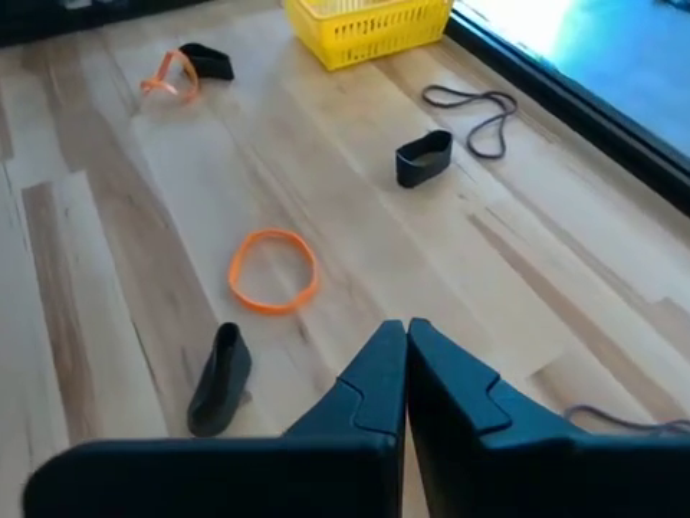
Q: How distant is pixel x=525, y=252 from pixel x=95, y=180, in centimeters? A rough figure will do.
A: 31
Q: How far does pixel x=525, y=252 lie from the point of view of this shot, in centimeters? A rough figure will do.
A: 30
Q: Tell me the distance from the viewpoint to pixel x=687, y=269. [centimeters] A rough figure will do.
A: 29
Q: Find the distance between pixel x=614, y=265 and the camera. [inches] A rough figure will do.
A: 12
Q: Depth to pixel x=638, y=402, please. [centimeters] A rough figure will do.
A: 24
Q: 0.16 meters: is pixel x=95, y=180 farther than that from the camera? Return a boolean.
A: True
